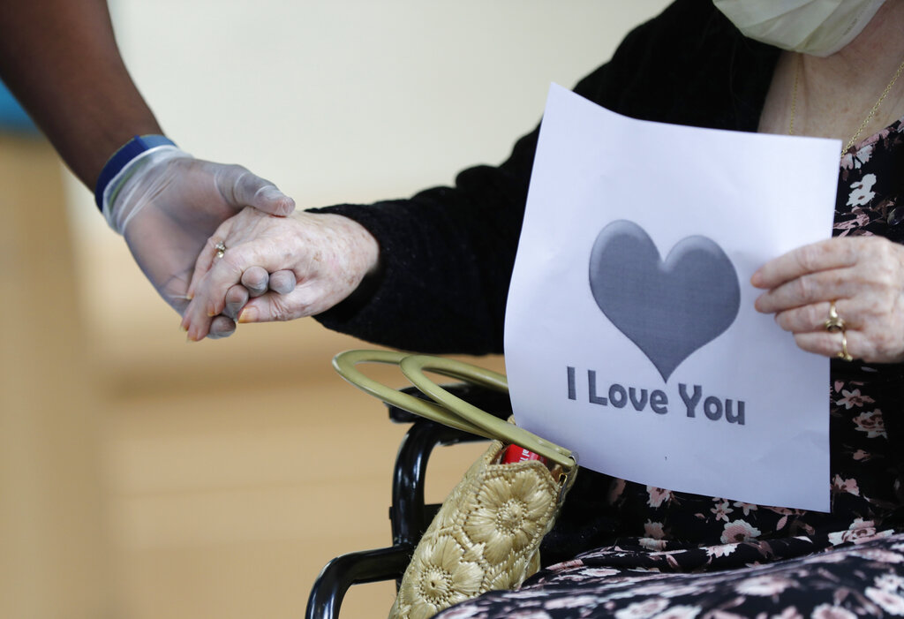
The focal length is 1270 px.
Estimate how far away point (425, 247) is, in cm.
113.5
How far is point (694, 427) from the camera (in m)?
0.912
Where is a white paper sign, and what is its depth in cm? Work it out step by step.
Location: (668, 305)
Edge pixels: (613, 114), (726, 497)
Size in the image = sqrt((726 - 613)**2 + (497 - 114)**2) = 399 px
Physical size ~ 28.5 cm
Distance from the camera = focal length * physical size / size in the image = 1270 * 28.5 / 399 = 90.7 cm
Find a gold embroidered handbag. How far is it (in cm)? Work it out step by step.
Location: (485, 494)
Edge pixels: (438, 358), (495, 589)
Size in the image = sqrt((495 - 438)**2 + (589 - 358)**2) = 238 px
Physical size ~ 16.7 cm
Distance from the camera = focal length * physical size / size in the image = 1270 * 16.7 / 238 = 89.1 cm
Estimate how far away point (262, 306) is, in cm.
99.4
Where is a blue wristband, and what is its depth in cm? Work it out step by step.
Location: (124, 161)
Edge pixels: (94, 190), (164, 136)
Size in the image = sqrt((164 - 94)**2 + (190 - 136)**2) = 88 px
Physical size ~ 7.6 cm
Distance from the camera = focal length * physical size / size in the image = 1270 * 7.6 / 88 = 109.7 cm
